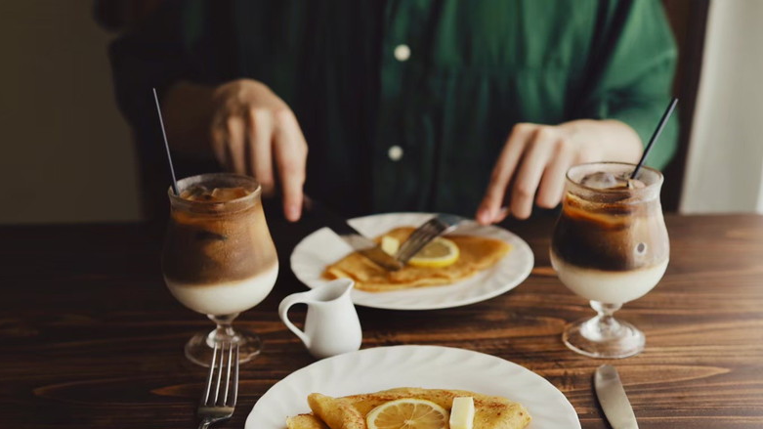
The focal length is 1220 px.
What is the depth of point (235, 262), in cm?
95.9
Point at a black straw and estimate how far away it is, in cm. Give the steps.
Pixel: (166, 143)
Edge pixels: (153, 88), (178, 196)
Size in the image = sqrt((178 - 153)**2 + (196 - 88)**2) = 111 px
True size ~ 8.7 cm
Distance from the camera = focal length * true size / size in the image = 1220 * 8.7 / 111 = 95.6 cm
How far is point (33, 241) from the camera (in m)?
1.23
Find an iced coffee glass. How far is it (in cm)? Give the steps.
Pixel: (609, 250)
Edge pixels: (603, 356), (614, 162)
Size in the image = sqrt((614 - 603)**2 + (356 - 162)**2) = 194 px
True size ~ 15.5 cm
Distance from the camera = focal length * true size / size in the image = 1220 * 15.5 / 194 = 97.5 cm
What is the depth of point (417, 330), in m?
1.03
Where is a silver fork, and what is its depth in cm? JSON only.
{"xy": [209, 415], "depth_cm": 89.3}
